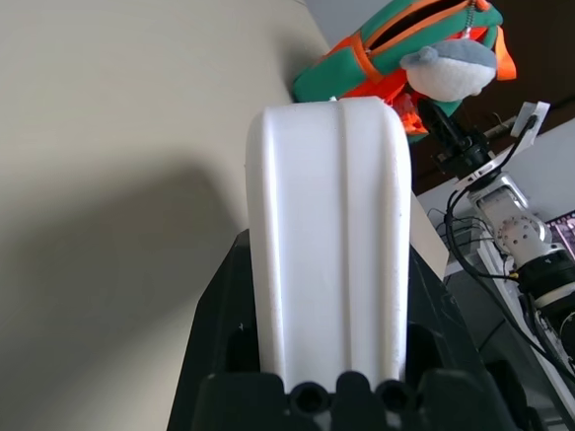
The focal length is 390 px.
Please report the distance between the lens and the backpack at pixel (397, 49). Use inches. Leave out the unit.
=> 17.8
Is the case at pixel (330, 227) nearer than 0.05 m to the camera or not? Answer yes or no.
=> no
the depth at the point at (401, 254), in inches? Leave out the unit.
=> 2.8
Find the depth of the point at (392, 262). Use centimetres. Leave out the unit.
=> 7.2
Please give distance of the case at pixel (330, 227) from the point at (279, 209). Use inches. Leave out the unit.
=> 0.4
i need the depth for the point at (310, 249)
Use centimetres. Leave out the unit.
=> 7.2
